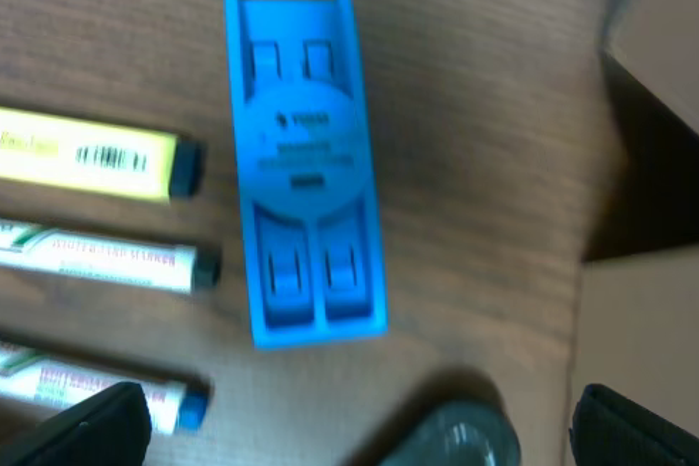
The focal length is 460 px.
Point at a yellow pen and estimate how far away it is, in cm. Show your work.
Pixel: (61, 151)
Edges: (42, 183), (53, 116)
Apparent size = sqrt((53 - 42)^2 + (183 - 116)^2) = 68 px
Actual size: about 2.6 cm
Distance from the camera = focal length * actual size / apparent size = 460 * 2.6 / 68 = 17.6 cm
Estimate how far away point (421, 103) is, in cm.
21.2
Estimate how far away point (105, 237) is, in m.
0.175
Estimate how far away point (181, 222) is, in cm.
18.9
